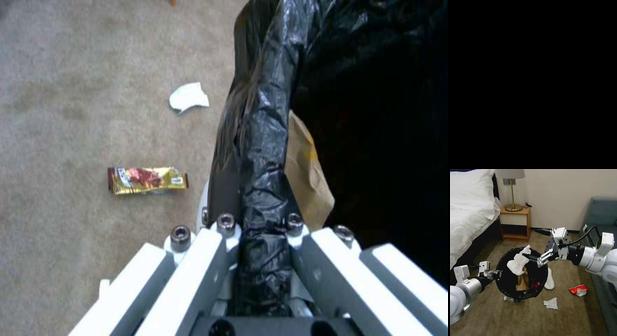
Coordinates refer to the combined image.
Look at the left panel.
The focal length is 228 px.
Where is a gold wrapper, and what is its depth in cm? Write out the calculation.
Location: (147, 180)
Edges: (108, 180), (188, 180)
Size in pixels = 188 - 108 = 80 px
Physical size ≈ 19.5 cm
Depth = focal length * physical size / size in pixels = 228 * 19.5 / 80 = 55.6 cm
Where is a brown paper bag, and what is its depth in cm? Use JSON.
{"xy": [305, 180], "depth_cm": 19.9}
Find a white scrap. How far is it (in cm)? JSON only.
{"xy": [188, 95], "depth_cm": 76.6}
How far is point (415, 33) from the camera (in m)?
0.176
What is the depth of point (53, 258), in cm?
45.5
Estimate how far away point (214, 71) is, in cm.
90.4
